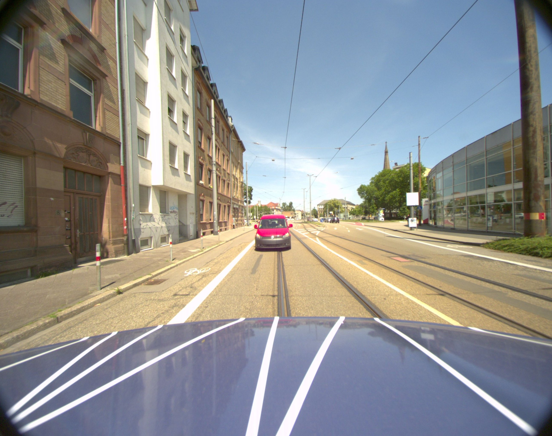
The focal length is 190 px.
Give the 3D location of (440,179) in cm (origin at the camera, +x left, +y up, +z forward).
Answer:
(-1772, 442, 2101)

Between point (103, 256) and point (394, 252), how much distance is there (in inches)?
479

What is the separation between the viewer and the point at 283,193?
29742 millimetres

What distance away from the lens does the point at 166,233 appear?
11.7 meters

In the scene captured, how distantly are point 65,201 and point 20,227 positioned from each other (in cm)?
148

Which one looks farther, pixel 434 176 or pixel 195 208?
pixel 434 176

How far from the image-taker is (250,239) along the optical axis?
16.1m

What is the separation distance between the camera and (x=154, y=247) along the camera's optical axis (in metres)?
10.5

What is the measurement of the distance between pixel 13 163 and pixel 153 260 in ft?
15.6

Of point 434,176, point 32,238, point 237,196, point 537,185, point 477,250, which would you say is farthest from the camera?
point 237,196

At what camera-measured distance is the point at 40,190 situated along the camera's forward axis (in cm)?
550

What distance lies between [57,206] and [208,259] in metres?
5.08

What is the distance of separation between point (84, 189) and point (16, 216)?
2268 mm

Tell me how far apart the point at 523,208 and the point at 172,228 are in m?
17.0

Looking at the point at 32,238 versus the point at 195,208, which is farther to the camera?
the point at 195,208

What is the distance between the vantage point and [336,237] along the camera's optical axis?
15.6 metres

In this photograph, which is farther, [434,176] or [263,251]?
[434,176]

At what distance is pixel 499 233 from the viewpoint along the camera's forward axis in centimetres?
1320

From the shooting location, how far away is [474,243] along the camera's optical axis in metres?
10.3

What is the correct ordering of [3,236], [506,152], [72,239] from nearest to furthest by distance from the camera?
1. [3,236]
2. [72,239]
3. [506,152]

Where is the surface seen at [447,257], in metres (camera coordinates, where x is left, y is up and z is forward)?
(-6.77, -1.46, 7.70)

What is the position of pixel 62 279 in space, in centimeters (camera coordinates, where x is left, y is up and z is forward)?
(616, -171, 555)

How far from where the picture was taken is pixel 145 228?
9.85 m
